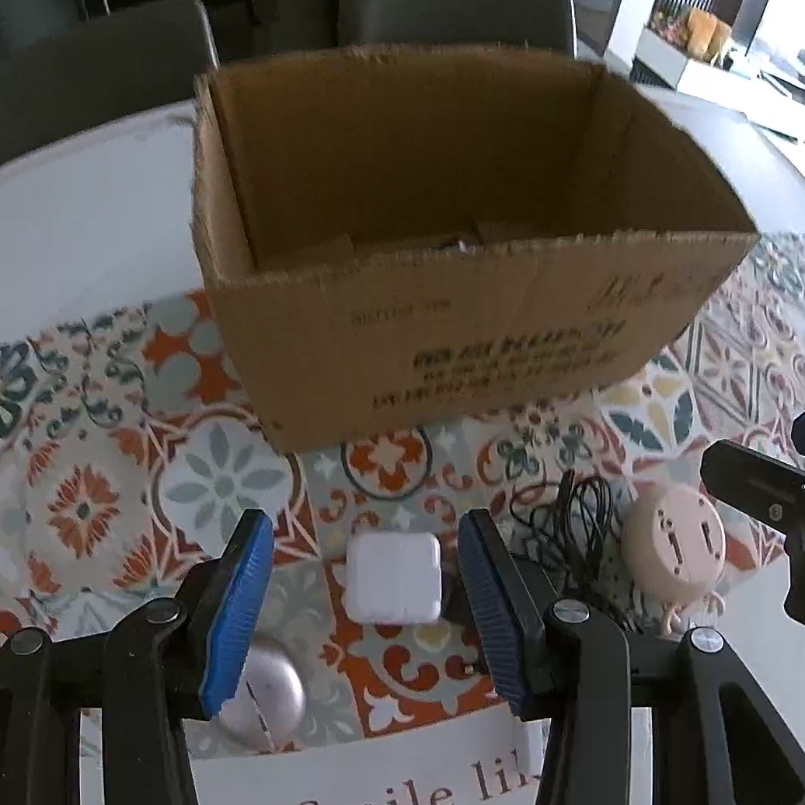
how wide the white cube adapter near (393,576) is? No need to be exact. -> 5 cm
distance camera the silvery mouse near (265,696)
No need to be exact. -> 18 cm
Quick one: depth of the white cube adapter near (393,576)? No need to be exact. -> 21 cm
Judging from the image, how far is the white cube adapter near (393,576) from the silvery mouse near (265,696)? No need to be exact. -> 8 cm
